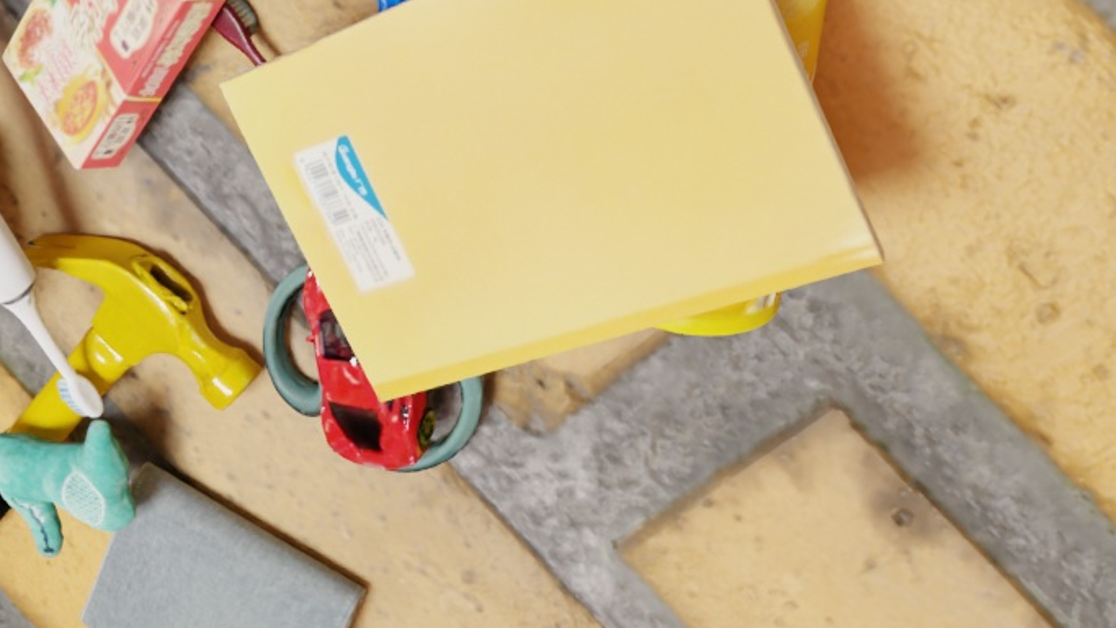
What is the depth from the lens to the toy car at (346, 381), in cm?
64.4
